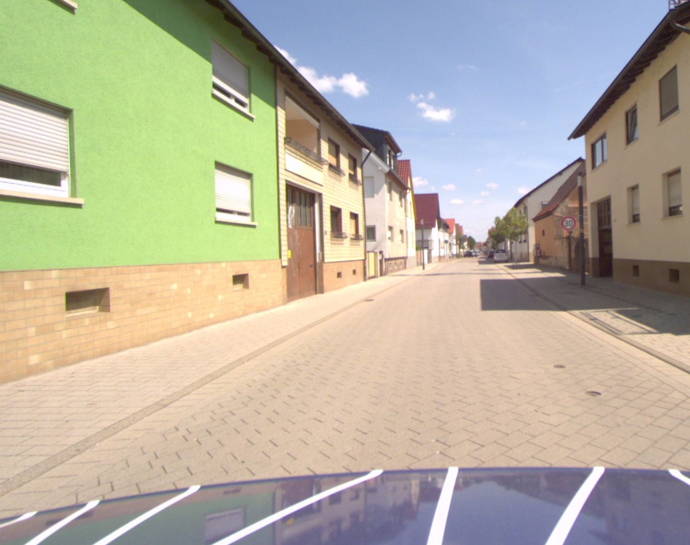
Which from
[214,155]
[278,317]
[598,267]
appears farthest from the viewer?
[598,267]

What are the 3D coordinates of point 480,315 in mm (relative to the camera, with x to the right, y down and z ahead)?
(3316, 1047, 9991)

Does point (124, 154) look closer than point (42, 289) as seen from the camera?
No

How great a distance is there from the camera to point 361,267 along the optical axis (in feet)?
74.5

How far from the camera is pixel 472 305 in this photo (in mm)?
11766

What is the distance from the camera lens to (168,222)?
941 centimetres

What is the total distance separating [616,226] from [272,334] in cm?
1344

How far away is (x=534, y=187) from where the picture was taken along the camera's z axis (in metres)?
41.0

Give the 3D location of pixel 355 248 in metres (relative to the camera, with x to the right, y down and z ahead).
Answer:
(0.75, -1.20, 21.60)

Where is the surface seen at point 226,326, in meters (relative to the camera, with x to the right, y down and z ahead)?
(-2.54, 1.23, 11.16)

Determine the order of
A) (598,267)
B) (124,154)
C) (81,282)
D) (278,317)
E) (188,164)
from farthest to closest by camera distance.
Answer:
(598,267) → (278,317) → (188,164) → (124,154) → (81,282)

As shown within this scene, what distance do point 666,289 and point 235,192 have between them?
12.3 metres

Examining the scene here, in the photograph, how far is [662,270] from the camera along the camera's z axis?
36.4 feet

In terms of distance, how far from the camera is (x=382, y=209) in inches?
1132

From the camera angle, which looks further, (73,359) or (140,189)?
(140,189)

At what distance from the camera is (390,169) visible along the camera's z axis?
1111 inches

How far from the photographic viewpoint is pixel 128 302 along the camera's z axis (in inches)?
330

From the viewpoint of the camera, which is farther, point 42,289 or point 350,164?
point 350,164

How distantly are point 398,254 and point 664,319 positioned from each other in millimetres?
25158

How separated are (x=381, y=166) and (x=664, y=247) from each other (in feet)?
65.0

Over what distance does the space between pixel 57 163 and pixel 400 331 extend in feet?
20.2

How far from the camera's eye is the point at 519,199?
44552 mm

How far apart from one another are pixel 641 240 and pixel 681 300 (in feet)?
12.5
